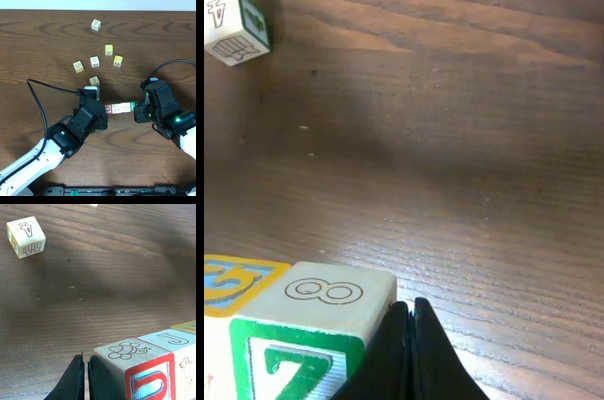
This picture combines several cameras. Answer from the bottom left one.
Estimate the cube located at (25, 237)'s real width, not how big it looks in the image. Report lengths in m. approximately 0.039 metres
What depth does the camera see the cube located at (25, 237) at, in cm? approximately 18.1 centimetres
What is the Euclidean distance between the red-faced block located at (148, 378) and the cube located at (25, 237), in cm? approximately 16.9 centimetres
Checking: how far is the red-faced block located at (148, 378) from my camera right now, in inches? approximately 3.2 inches
